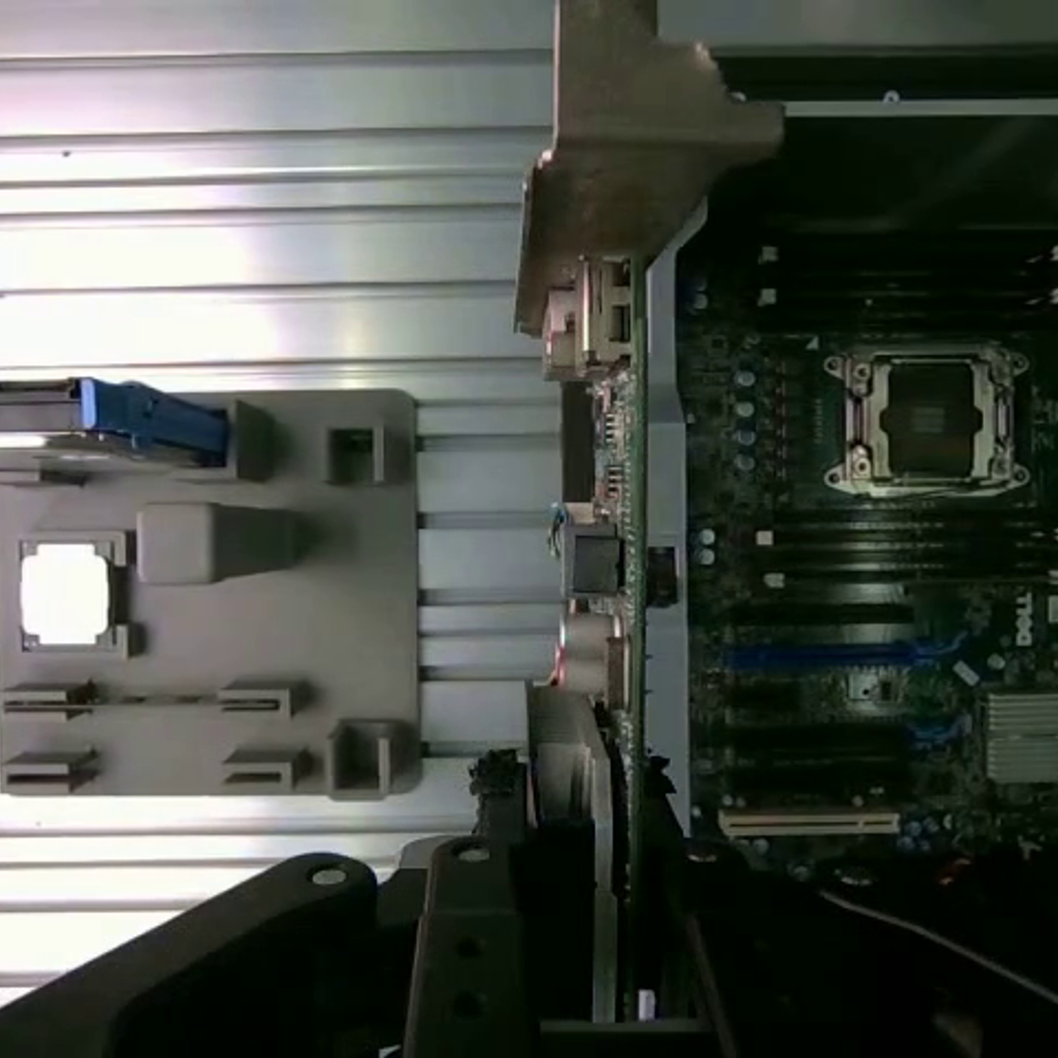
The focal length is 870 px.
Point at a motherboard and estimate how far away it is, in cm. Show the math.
Pixel: (948, 435)
Edges: (948, 852), (951, 239)
Apparent span = √((951 - 948)² + (852 - 239)²) = 613 px
Physical span ≈ 30.5 cm
Depth = focal length · physical span / apparent span = 870 · 30.5 / 613 = 43.3 cm
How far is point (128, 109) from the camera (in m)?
0.447
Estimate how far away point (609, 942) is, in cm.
11.8
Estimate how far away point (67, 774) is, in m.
0.422
